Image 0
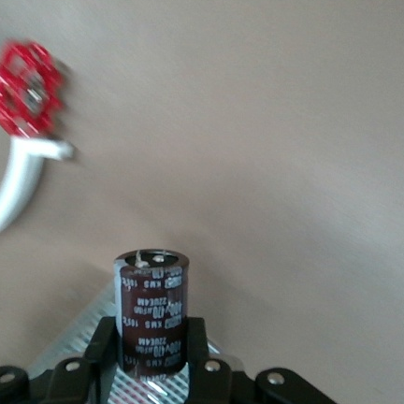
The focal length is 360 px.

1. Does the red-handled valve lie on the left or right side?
Left.
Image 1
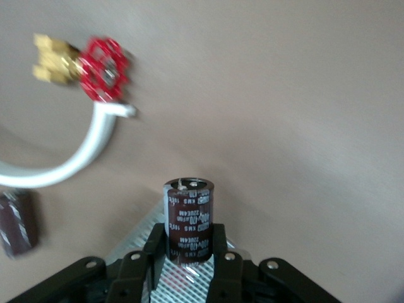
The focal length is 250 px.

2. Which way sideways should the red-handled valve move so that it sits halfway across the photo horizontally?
Right.
